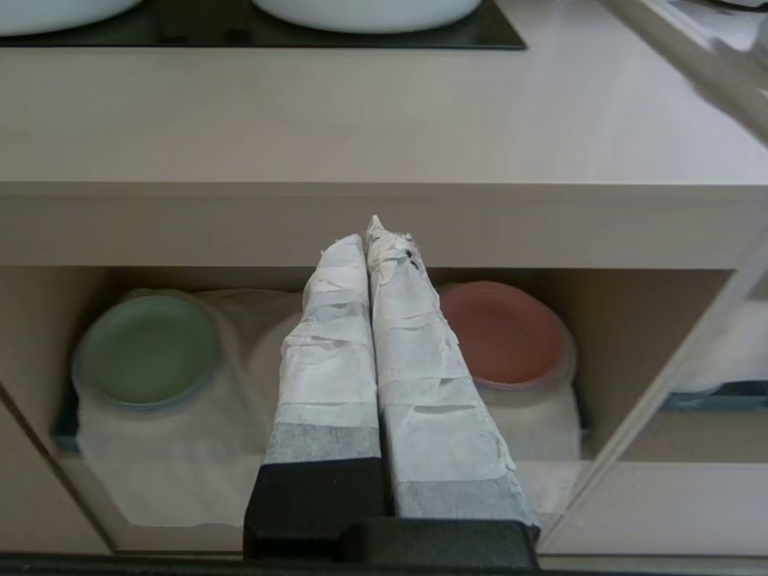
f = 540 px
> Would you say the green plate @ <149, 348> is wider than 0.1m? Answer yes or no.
yes
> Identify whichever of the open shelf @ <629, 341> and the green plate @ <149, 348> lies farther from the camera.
the green plate
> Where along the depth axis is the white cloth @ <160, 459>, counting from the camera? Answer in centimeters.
76.5cm from the camera.
